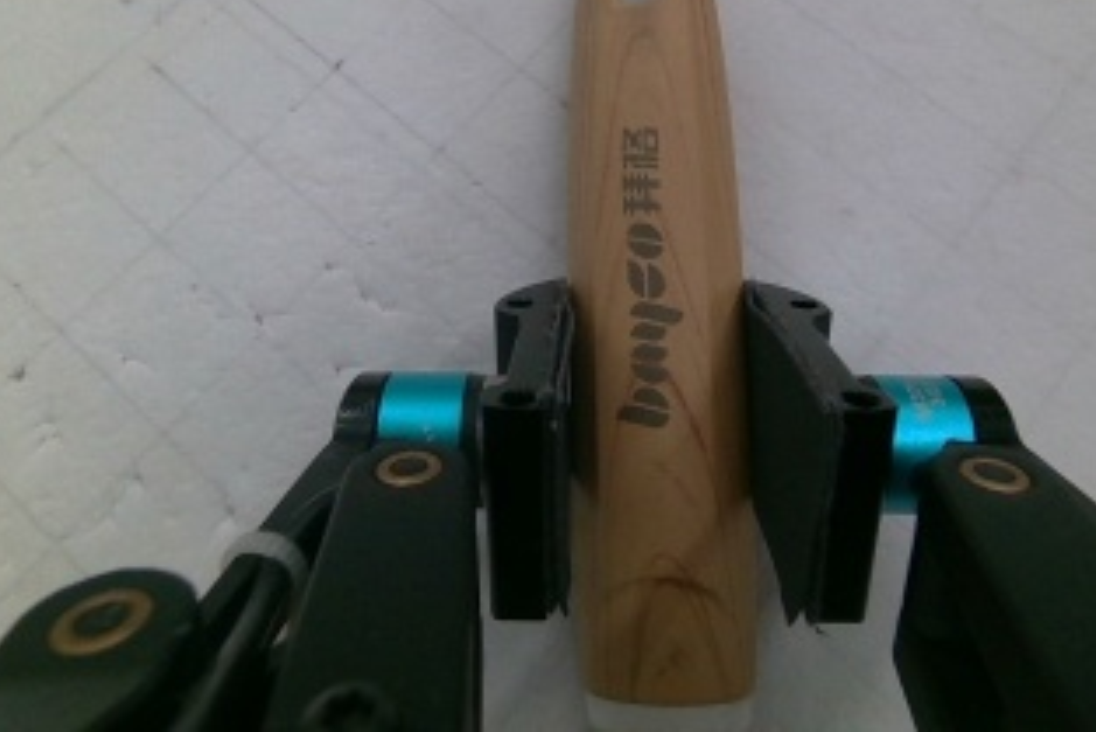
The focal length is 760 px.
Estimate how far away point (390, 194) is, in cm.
12.1
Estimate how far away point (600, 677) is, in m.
0.082
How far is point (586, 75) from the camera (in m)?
0.097
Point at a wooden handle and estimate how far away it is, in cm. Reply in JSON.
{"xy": [667, 534], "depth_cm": 8.1}
